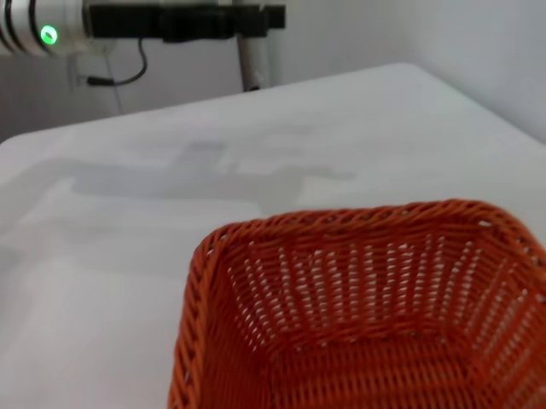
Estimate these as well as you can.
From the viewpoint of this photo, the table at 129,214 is 595 millimetres away.
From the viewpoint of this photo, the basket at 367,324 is 390 millimetres away.
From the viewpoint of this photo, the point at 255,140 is 708 millimetres away.
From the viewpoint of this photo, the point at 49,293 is 497 millimetres away.
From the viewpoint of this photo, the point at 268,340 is 388 millimetres away.
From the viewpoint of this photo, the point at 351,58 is 1004 millimetres away.
